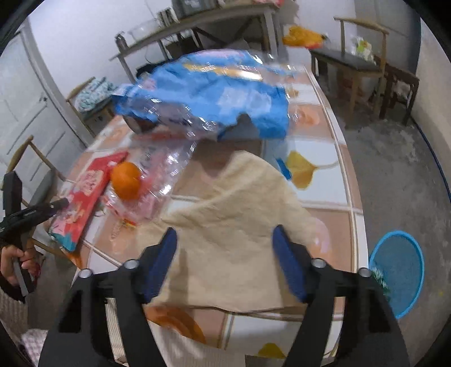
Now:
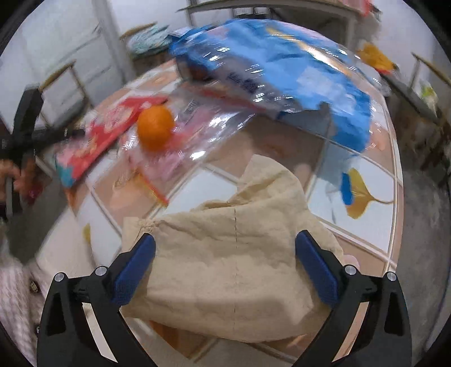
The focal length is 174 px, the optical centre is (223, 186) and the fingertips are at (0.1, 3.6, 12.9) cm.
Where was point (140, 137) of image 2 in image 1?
[117, 191]
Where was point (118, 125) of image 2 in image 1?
[95, 187]
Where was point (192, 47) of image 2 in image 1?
[134, 105]
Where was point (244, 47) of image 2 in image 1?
[171, 92]
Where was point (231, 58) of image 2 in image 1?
[164, 105]
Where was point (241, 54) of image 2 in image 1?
[170, 99]
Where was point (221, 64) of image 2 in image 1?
[159, 114]
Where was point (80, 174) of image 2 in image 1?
[78, 237]
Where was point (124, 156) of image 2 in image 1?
[110, 211]
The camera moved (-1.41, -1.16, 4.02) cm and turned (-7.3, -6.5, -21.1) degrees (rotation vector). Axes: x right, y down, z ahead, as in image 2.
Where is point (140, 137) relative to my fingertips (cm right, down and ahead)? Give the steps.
Same point in image 1: (117, 191)
Lens distortion: too large to triangulate
Depth ≈ 16.0 cm
Right of the camera ≈ -8.6 cm
Down from the camera ≈ -5.1 cm
From the fingertips = (right, down, depth) − fingertips = (-8.6, -5.1, 16.0) − (0.1, 3.6, 12.9) = (-8.7, -8.7, 3.1) cm
Between the fingers? no
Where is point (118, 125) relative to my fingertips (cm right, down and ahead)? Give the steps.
Same point in image 1: (95, 187)
Lens distortion: too large to triangulate
Depth ≈ 21.8 cm
Right of the camera ≈ -16.0 cm
Down from the camera ≈ -9.3 cm
From the fingertips = (right, down, depth) − fingertips = (-16.0, -9.3, 21.8) − (0.1, 3.6, 12.9) = (-16.1, -12.9, 8.9) cm
Between the fingers? no
